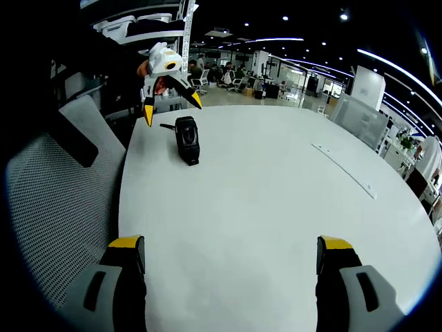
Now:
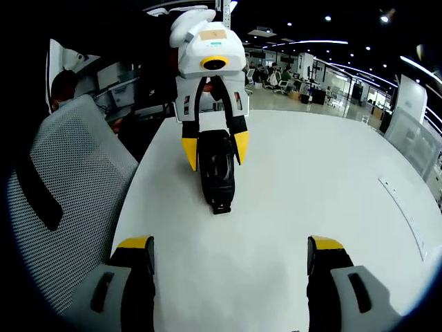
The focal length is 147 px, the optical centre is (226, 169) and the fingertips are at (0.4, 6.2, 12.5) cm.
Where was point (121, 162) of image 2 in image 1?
[114, 149]
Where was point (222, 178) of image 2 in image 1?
[192, 142]
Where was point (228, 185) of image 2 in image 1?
[195, 146]
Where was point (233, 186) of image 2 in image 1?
[199, 147]
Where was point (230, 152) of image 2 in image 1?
[195, 127]
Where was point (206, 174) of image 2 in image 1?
[182, 139]
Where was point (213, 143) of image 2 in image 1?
[185, 124]
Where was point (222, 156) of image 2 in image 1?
[191, 128]
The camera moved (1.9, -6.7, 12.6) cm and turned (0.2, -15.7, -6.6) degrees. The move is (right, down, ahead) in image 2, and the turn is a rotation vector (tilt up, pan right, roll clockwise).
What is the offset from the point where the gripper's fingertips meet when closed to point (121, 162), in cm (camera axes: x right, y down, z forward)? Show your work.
In image 1: (114, 149)
Lens distortion: too large to triangulate
Estimated depth ≈ 24.4 cm
Right of the camera ≈ -21.7 cm
Down from the camera ≈ -1.6 cm
Offset = (right, down, depth) − fingertips = (-21.7, -1.6, 24.4) − (0.4, 6.2, 12.5) = (-22.1, -7.8, 11.9) cm
Between the fingers? no
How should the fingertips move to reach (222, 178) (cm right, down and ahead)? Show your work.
In image 1: (192, 142)
Lens distortion: too large to triangulate
Estimated depth ≈ 17.6 cm
Right of the camera = (x − centre x) × depth ÷ focal length = (222 − 226) × 17.6 ÷ 147 = -0.5 cm
Down from the camera = (y − centre y) × depth ÷ focal length = (178 − 169) × 17.6 ÷ 147 = 1.1 cm
Offset = (right, down, depth) − fingertips = (-0.5, 1.1, 17.6) − (0.4, 6.2, 12.5) = (-0.9, -5.1, 5.1) cm
Between the fingers? no
